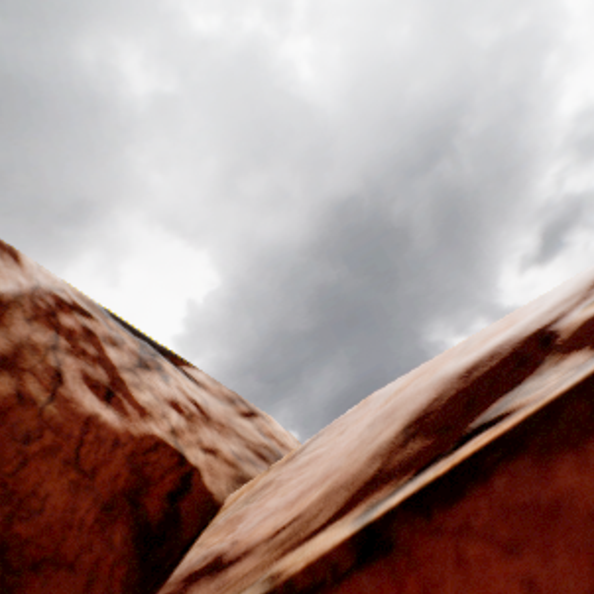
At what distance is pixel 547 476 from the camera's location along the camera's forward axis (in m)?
3.08

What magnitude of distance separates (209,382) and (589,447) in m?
7.39

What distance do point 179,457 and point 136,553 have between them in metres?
1.36

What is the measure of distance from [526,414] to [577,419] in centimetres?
27

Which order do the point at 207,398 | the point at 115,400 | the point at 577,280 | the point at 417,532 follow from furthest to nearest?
the point at 207,398
the point at 115,400
the point at 577,280
the point at 417,532

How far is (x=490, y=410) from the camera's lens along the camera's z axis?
397 cm

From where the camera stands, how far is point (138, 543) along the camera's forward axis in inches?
247

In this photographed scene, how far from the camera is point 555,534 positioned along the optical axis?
2892 millimetres

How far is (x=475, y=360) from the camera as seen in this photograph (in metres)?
5.22

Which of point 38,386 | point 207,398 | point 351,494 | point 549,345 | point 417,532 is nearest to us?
point 417,532

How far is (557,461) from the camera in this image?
3.10 metres

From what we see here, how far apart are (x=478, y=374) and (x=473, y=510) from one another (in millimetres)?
1759

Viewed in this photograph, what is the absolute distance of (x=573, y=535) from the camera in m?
2.84

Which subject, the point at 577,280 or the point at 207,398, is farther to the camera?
the point at 207,398

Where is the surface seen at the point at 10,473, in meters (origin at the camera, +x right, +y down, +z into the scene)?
(-2.74, 1.72, 5.84)

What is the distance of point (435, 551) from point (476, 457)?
1.86 ft

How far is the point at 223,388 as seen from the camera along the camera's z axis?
1009 centimetres

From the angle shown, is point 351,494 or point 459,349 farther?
point 459,349

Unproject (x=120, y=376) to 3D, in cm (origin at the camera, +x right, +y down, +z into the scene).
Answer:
(-224, 107, 798)

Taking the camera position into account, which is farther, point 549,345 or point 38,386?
point 38,386

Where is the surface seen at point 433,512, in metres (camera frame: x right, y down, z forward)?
(0.76, 1.20, 3.31)

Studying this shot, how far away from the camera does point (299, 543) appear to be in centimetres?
426

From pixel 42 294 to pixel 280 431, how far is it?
4.50m
